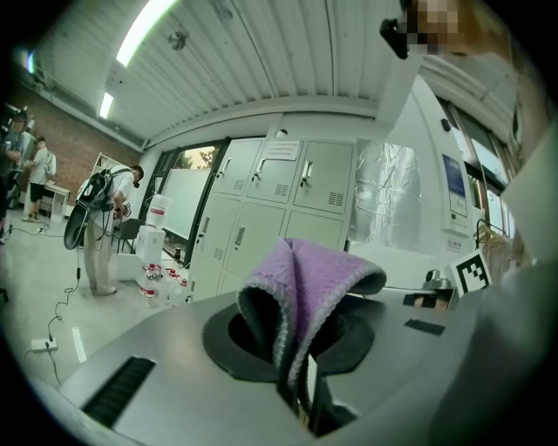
So how far away from us is pixel [212, 147] in this picture, in millimeters? Tell me briefly.
Roughly 2160 millimetres.
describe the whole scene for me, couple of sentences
It's an indoor space with a white ribbed ceiling, strip lights and a row of grey metal cabinets. A purple fuzzy cloth is up close at the gripper, over a grey surface. People are standing on the left, with cables running along the floor.
Next, the distance between pixel [219, 111] and the lockers at [269, 196]. [millimeters] Tell me briefly.
approx 2082 millimetres
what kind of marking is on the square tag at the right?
black and white blocky marker pattern
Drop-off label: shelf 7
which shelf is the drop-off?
The drop-off is shelf 7.
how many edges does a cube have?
12 edges
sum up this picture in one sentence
A fisheye view of a workshop-like room, with a purple cloth held by a gripper in front and grey metal cabinets behind it.
Say whether pixel [187, 173] sits closer to the lens than the lockers at [269, 196] does.
no
